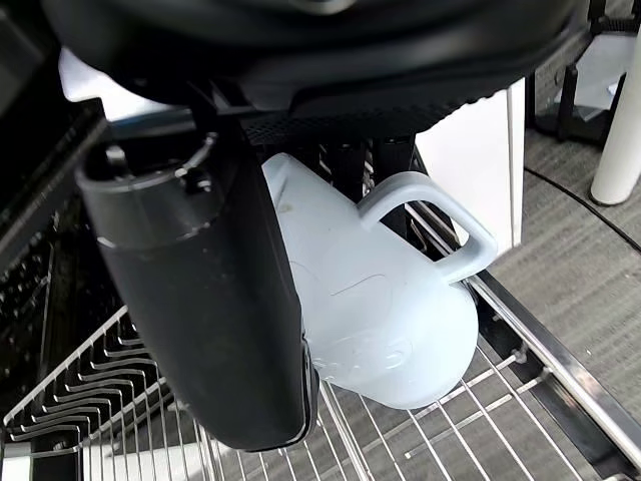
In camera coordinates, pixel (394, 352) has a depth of 5 inches.
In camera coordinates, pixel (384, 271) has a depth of 4 inches.
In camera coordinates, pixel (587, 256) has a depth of 25 inches.
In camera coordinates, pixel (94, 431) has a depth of 14 inches.
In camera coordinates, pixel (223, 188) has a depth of 2 inches.
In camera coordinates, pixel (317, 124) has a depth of 3 inches.
